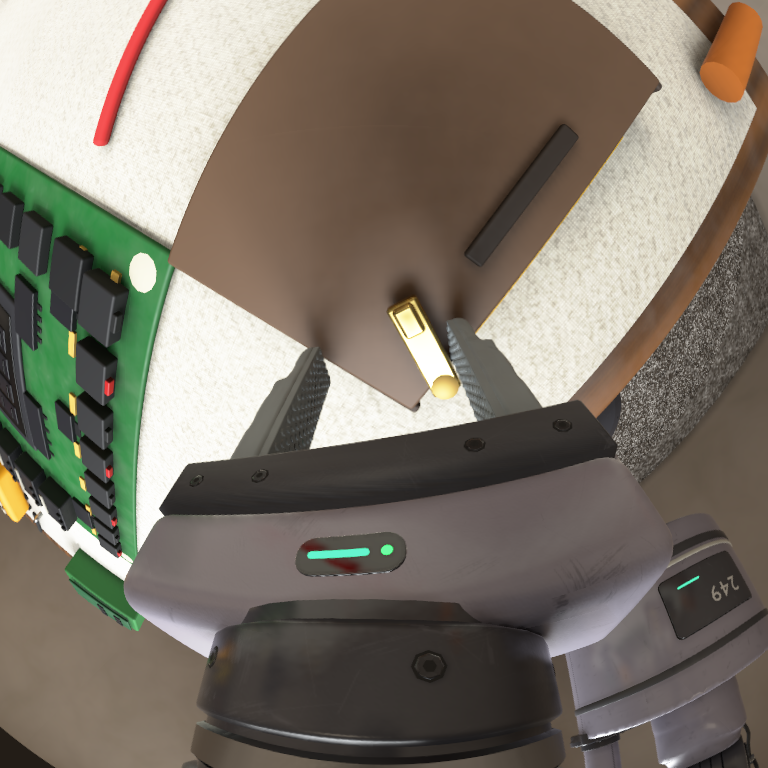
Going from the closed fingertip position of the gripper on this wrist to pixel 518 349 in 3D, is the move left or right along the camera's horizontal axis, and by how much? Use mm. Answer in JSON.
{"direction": "right", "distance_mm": 102}

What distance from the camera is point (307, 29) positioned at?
102mm

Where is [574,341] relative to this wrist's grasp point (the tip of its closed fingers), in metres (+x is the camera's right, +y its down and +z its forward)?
(0.150, -0.016, 0.045)

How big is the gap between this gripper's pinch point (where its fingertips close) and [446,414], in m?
0.107

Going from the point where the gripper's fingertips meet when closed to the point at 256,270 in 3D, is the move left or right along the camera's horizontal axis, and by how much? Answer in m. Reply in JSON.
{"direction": "left", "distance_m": 0.075}

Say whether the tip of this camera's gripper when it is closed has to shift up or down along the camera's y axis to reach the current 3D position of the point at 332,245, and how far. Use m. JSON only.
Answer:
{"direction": "up", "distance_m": 0.057}

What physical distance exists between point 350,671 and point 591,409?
0.999 ft

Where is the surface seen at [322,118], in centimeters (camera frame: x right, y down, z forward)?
(-3.2, -13.9, 13.2)

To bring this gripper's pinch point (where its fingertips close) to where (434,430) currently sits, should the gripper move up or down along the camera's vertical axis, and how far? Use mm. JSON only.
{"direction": "down", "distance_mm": 29}

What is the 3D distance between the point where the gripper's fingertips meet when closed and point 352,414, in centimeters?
10.5

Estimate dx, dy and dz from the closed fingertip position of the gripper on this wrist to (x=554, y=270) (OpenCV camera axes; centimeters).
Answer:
(12.2, -6.4, 2.2)

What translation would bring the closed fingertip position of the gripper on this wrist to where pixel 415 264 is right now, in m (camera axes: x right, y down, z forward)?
(0.016, -0.046, -0.016)

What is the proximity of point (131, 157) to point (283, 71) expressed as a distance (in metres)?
0.176

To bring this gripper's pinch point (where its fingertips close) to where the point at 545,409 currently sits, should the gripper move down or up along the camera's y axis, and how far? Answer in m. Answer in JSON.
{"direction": "down", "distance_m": 0.024}

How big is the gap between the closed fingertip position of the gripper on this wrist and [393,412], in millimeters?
97

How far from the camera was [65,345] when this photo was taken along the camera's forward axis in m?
0.258

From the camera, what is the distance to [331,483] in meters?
0.067

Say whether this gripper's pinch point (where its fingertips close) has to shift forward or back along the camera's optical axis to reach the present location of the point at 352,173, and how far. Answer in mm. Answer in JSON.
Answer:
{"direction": "back", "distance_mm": 38}

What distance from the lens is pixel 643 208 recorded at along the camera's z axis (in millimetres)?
173

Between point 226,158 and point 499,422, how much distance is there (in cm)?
19.2
